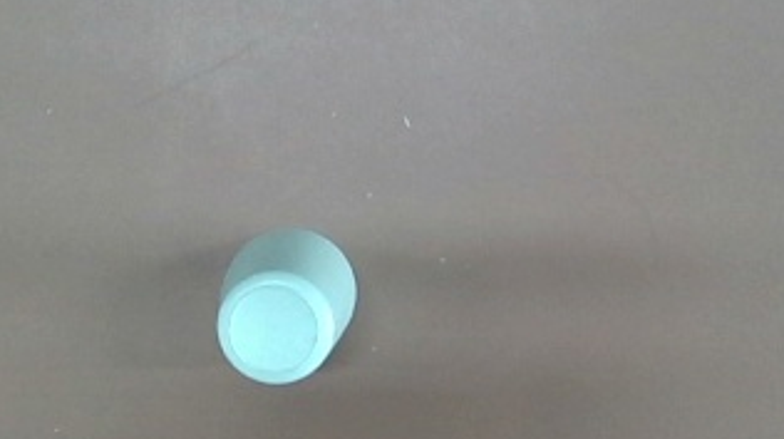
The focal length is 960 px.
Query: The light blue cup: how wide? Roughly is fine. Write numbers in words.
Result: Six centimetres.
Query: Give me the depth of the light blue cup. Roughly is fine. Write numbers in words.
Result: Forty-five centimetres.
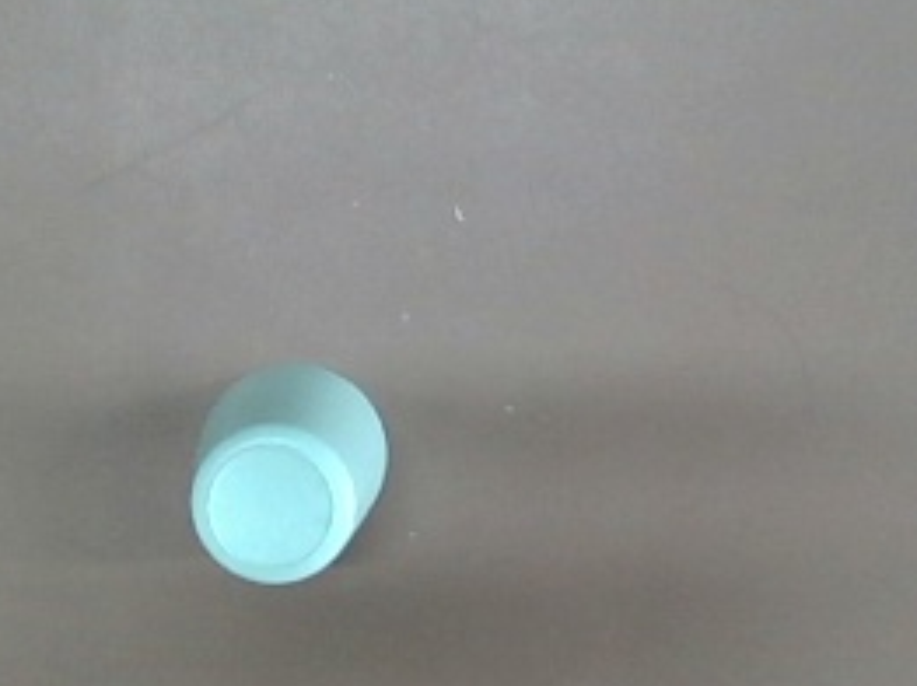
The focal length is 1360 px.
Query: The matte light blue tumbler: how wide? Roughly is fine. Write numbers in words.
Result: Six centimetres.
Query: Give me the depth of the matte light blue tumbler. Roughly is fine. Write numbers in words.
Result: Forty-six centimetres.
